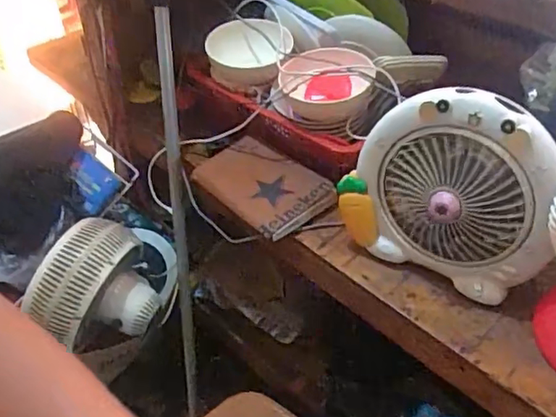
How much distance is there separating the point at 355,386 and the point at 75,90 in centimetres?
82.0

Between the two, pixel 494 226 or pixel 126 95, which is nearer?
pixel 494 226

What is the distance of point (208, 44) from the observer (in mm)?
921

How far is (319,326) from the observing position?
1.108 m

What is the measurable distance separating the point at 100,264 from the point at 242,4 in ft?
1.712

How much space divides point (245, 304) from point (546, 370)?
62.4 cm

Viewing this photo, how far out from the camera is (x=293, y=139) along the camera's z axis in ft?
2.873

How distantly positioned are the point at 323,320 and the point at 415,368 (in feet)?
0.648

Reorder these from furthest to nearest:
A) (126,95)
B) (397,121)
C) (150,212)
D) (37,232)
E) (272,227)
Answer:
(150,212)
(126,95)
(37,232)
(272,227)
(397,121)

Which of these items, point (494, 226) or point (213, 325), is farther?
point (213, 325)

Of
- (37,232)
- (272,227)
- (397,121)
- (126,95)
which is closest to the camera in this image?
(397,121)

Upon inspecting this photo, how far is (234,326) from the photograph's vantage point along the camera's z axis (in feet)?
3.891

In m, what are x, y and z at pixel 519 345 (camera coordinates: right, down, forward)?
(0.294, 0.167, 0.676)

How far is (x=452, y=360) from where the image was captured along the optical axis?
0.697m

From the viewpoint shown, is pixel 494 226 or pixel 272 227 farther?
pixel 272 227

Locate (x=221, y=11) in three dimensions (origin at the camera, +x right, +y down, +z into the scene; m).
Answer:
(-0.102, -0.358, 1.011)

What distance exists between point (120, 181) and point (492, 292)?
72.4cm

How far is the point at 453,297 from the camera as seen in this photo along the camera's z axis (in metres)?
0.726

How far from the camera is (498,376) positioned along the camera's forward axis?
26.13 inches

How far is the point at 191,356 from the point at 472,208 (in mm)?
779

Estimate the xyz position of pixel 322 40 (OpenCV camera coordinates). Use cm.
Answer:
(7.5, -28.5, 93.8)

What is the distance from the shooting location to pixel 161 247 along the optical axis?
114.5 cm

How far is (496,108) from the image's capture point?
59.9 cm
